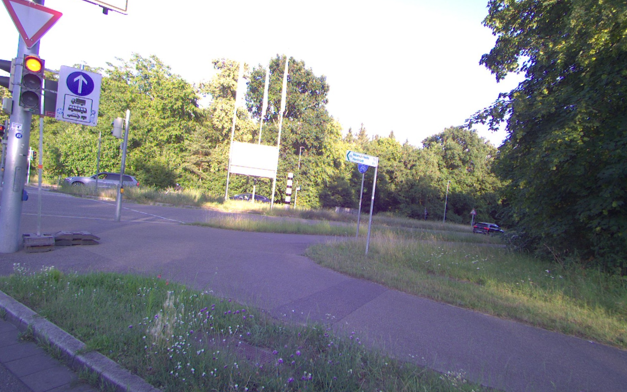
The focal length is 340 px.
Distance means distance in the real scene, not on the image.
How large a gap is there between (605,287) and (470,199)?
67.3 m

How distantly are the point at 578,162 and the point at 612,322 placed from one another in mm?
4417

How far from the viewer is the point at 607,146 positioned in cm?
734

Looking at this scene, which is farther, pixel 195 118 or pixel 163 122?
pixel 195 118

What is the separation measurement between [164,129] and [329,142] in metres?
25.0

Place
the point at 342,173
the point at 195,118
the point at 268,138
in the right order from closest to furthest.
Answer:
the point at 268,138, the point at 195,118, the point at 342,173

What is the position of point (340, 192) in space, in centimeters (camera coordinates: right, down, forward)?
(421, -44, 5328)

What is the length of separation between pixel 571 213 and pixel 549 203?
60 cm

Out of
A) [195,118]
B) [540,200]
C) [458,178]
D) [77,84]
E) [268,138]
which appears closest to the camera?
[77,84]

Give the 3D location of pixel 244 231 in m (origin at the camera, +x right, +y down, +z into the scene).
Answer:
(-2.56, 1.25, 12.43)

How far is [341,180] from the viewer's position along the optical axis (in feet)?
179

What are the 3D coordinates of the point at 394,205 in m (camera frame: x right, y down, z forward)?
(17.61, 2.11, 72.81)

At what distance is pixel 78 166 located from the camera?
3793 cm

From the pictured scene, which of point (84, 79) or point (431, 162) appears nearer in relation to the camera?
point (84, 79)

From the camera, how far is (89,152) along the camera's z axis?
1488 inches

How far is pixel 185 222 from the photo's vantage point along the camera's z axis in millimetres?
13629

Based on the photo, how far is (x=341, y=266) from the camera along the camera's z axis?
7.24 metres

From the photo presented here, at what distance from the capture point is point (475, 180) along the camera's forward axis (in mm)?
72910

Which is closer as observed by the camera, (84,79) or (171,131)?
(84,79)

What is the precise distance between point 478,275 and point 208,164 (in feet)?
162

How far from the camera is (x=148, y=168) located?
40342mm

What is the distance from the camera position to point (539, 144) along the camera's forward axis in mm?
8438

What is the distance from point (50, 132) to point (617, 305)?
54205 mm
